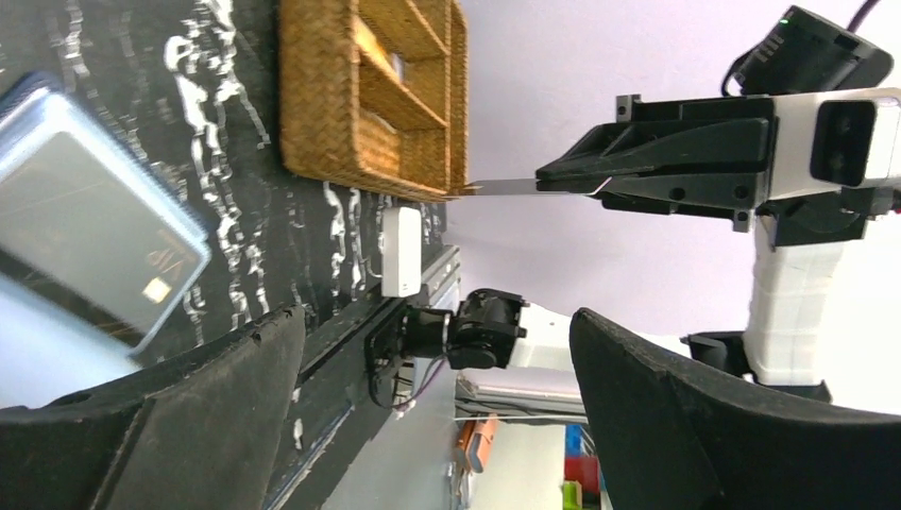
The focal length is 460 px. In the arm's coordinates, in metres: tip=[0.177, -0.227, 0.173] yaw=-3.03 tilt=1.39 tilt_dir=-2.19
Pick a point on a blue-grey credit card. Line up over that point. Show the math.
Blue-grey credit card: at (104, 249)
Going straight down, the gripper lands at: (93, 296)
Offset right in the image ≈ 0.003 m
Offset up in the image ≈ 0.020 m
Image right, in the arm's axes = (cos(yaw), sin(yaw)) = (cos(-3.03), sin(-3.03)) = (-0.994, -0.111)
Image up, in the arm's axes = (-sin(yaw), cos(yaw)) = (0.111, -0.994)
Move = offset right × image right + offset up × image up = 0.003 × (-0.994, -0.111) + 0.020 × (0.111, -0.994) = (-0.001, -0.020) m
Target = tip + move = (0.177, -0.227) + (-0.001, -0.020) = (0.176, -0.247) m
Distance to move = √((-0.001)² + (-0.020)²) = 0.02002 m
Lined up before the move (within 0.02 m)? 0.02002 ≥ 0.02, so no
